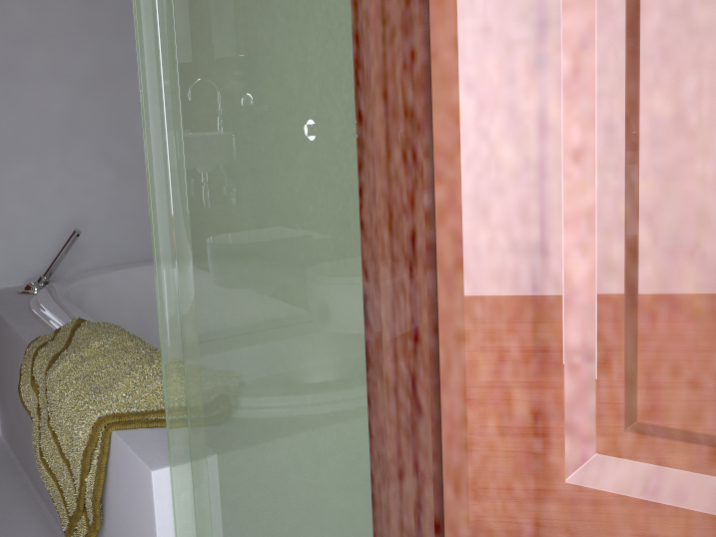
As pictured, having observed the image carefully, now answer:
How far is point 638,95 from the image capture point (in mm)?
488

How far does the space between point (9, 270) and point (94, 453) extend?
1473 mm

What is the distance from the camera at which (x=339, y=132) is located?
37.1 inches

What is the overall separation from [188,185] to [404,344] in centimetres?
77

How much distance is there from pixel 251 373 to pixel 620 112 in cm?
83

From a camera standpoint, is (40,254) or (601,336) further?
(40,254)

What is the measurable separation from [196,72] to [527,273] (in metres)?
0.84

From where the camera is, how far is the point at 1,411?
2.86 metres

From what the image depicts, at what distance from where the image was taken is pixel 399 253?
2.11 feet

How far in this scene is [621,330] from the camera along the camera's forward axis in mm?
525

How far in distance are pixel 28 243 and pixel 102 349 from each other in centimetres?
119

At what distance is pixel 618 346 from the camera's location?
0.53 metres

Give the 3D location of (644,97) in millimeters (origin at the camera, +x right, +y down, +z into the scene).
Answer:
(157, -94, 487)

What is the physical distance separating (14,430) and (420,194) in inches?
94.5

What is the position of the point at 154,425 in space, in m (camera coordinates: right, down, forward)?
(-0.39, 0.30, 1.68)

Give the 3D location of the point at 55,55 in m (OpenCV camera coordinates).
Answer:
(-1.04, -0.73, 2.99)

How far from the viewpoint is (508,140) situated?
1.74ft

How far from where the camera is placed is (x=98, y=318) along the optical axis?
117 inches

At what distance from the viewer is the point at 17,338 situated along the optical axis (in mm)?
2436

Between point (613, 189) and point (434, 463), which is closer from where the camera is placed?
point (613, 189)

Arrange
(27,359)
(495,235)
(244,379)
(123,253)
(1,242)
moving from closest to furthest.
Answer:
(495,235) < (244,379) < (27,359) < (1,242) < (123,253)

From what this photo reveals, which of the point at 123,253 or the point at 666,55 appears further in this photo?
the point at 123,253

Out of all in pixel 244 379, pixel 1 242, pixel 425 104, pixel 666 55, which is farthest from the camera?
pixel 1 242
